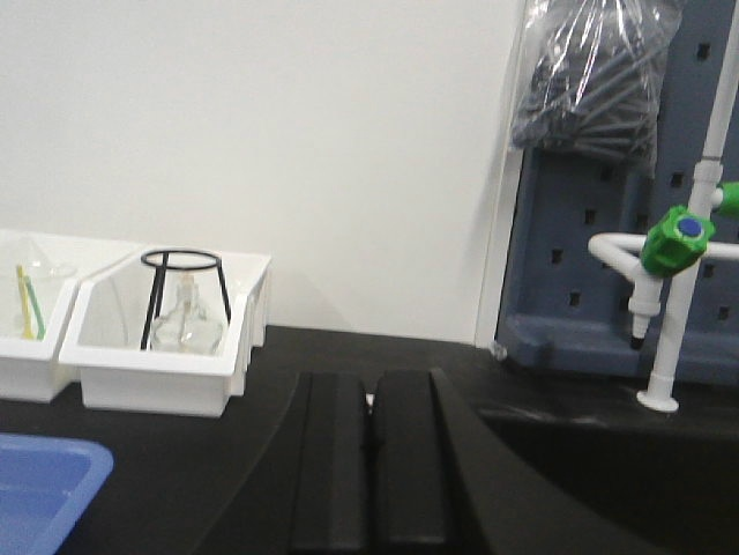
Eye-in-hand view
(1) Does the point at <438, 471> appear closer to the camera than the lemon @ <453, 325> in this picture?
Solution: Not visible.
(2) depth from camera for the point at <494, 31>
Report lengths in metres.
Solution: 0.728
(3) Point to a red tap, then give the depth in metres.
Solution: Red tap not visible.
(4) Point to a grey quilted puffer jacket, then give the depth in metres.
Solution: Grey quilted puffer jacket not visible.
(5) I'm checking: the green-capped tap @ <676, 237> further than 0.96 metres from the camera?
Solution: No.
